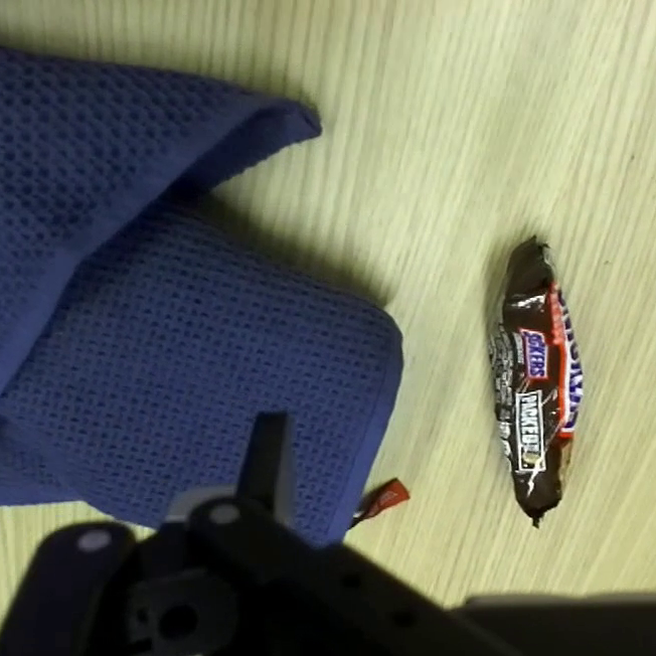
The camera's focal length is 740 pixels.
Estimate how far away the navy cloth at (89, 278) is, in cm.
27.5
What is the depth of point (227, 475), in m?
0.285
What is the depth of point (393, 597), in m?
0.090
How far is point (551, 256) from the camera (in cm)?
28.9
